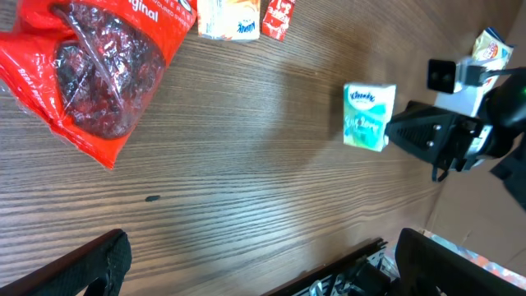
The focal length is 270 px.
what length is the teal tissue pack
Use cm. Tell me briefly.
Answer:
Along its longest axis, the teal tissue pack measures 7.9 cm.
Compared to 3 cm, is the teal tissue pack wider?
Answer:
yes
Find the depth of the red bag seen at (x=88, y=50). Use cm. Tell me briefly.
Answer:
Measured from the camera, the red bag seen at (x=88, y=50) is 13.7 cm away.
